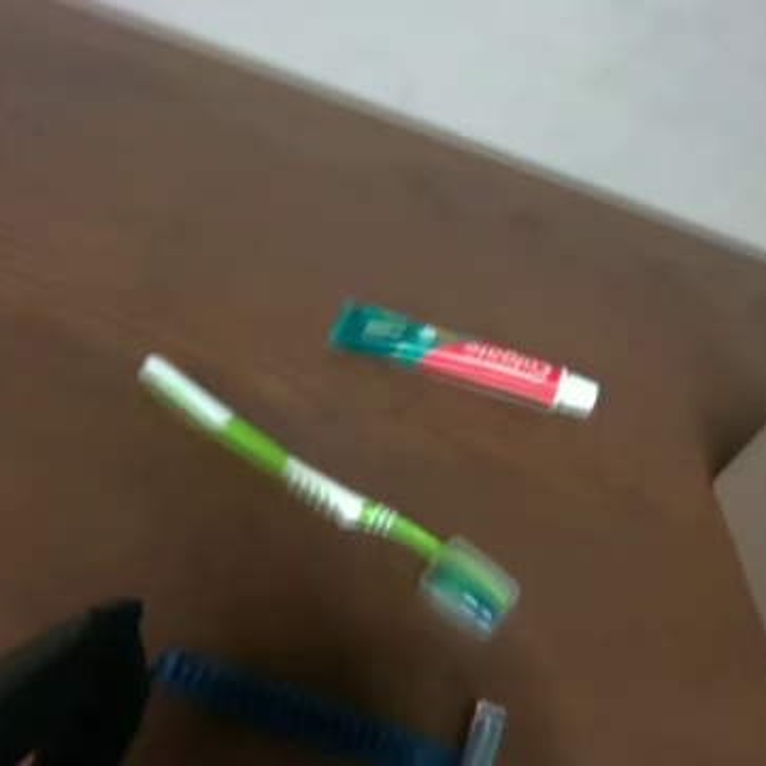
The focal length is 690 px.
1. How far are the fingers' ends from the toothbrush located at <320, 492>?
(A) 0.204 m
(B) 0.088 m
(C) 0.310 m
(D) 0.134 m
A
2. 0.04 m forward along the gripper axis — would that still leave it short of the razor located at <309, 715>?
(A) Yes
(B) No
A
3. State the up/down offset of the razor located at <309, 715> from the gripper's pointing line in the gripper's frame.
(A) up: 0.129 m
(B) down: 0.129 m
B
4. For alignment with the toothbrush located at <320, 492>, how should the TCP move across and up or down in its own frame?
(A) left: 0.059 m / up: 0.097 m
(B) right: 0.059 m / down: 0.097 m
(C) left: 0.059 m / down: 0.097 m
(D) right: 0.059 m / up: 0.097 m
C
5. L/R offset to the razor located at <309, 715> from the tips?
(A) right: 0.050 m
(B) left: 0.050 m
B
